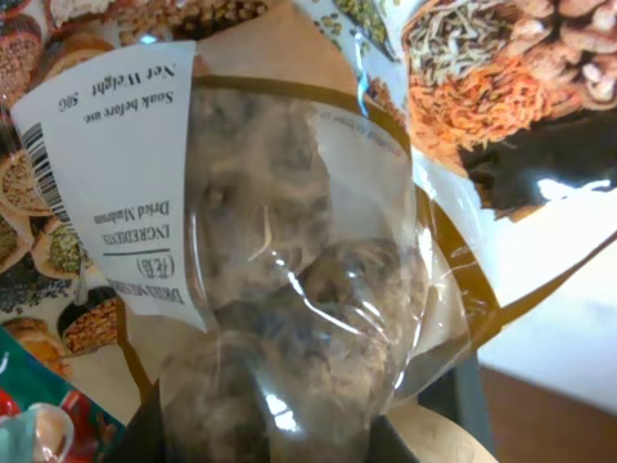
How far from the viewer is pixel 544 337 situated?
50.1 centimetres

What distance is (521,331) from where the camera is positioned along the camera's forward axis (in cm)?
50.0

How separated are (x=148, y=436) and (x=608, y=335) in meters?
0.532

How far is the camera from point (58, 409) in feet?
1.057

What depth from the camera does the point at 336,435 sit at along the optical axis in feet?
0.205

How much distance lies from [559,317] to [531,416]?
0.574 feet

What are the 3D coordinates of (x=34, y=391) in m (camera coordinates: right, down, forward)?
(-0.232, 0.136, 0.328)

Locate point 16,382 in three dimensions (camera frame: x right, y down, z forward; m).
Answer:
(-0.252, 0.130, 0.333)

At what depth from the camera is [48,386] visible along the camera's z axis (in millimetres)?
331

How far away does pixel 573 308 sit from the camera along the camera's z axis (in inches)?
17.54

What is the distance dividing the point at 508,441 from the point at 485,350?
0.108 meters

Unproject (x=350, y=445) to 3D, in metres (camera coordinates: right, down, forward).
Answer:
(0.006, 0.031, 0.061)

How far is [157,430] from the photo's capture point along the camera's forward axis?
61mm

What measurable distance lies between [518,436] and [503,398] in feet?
0.148

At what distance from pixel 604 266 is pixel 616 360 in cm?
18.2

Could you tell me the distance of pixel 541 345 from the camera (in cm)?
51.4

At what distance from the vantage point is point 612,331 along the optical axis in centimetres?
46.0
